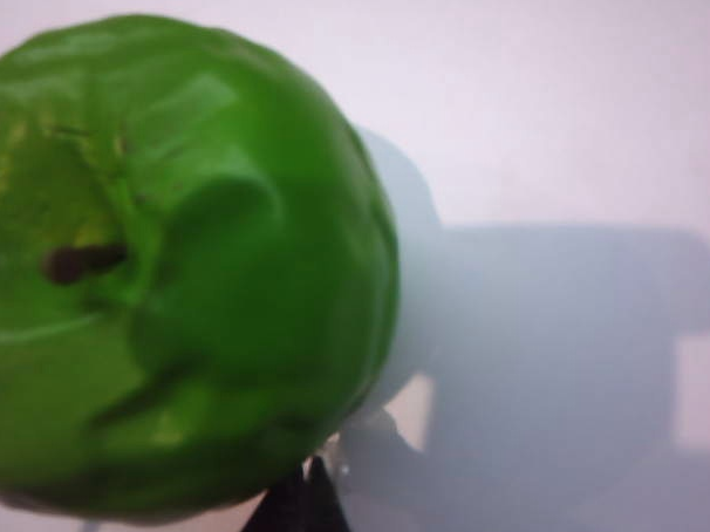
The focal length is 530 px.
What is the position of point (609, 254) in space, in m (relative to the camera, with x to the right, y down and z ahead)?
(0.061, -0.003, 0.127)

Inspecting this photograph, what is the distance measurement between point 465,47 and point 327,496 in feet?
0.369

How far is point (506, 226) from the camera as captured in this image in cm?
13.1

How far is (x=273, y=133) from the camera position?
71mm

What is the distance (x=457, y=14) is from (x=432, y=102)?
25 millimetres

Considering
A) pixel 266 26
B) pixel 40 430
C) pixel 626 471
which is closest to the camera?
pixel 40 430

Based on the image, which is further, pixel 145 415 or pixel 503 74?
pixel 503 74

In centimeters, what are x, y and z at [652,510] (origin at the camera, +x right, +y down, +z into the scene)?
(6.6, 5.4, 11.9)

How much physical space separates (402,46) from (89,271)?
0.103m

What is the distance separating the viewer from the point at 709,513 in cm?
11.7

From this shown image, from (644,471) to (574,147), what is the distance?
0.077 meters

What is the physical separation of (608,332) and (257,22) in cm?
12.1

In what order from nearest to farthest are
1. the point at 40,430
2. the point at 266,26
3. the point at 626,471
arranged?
the point at 40,430 < the point at 626,471 < the point at 266,26

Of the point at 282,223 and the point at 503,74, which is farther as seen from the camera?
the point at 503,74

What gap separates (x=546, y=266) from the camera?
129mm

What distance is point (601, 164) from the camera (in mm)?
130

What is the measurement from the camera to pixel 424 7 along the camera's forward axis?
141mm

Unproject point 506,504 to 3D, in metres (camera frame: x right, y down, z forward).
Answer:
(0.035, 0.054, 0.122)

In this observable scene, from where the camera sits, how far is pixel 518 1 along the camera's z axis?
0.138 meters

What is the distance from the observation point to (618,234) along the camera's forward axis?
128mm

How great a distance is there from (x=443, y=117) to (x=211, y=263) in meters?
0.090

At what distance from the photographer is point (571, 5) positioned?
0.447 feet

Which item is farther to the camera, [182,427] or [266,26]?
[266,26]
